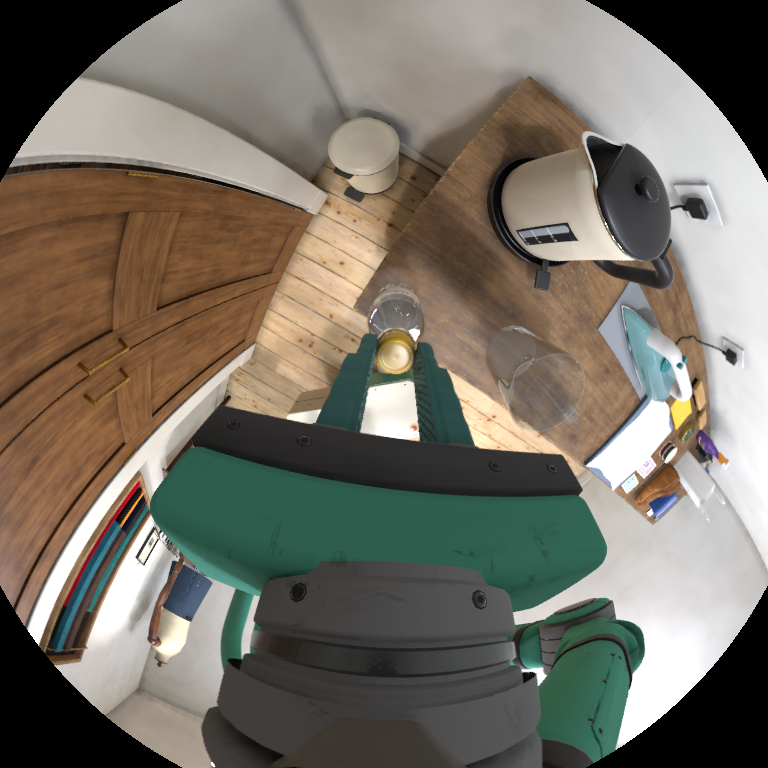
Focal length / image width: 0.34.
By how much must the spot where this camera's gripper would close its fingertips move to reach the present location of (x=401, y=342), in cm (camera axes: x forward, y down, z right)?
(-1.5, -0.5, 0.4)

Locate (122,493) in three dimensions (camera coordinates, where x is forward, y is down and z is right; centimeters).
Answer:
(60.2, 44.0, -105.0)

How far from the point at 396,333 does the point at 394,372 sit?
0.030 meters

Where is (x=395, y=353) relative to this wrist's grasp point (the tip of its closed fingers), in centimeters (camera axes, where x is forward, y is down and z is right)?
(-1.1, 0.3, -0.1)

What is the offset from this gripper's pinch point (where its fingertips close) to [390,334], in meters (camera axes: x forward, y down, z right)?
(-0.009, -0.012, -0.004)

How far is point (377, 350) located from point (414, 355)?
28 mm

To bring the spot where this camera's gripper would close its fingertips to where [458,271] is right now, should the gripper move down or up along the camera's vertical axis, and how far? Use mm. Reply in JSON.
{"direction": "up", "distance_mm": 145}

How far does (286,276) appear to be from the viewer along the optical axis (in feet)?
3.974

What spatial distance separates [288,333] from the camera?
1365 millimetres

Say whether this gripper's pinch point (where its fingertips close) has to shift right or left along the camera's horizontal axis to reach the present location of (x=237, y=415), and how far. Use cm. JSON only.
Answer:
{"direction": "left", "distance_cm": 5.7}

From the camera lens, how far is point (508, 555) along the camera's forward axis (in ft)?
0.151

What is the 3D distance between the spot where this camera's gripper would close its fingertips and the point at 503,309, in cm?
27.4

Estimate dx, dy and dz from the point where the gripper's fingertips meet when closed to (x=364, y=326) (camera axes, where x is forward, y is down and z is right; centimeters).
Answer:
(112.5, -27.3, -11.0)

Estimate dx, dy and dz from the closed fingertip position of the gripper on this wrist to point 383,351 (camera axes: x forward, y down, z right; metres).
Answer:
(-0.011, 0.001, -0.010)

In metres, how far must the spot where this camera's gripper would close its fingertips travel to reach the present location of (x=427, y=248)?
0.231

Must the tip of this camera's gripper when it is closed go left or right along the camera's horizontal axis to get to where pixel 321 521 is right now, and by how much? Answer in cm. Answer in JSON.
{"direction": "left", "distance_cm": 2.3}

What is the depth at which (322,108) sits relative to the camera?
55.5cm

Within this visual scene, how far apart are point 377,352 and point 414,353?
28mm

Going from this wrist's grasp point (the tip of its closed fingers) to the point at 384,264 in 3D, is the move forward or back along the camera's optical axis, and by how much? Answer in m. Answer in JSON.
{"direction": "forward", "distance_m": 0.156}

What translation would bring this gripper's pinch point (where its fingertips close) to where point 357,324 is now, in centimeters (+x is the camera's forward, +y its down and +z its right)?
(112.1, -28.3, -14.7)
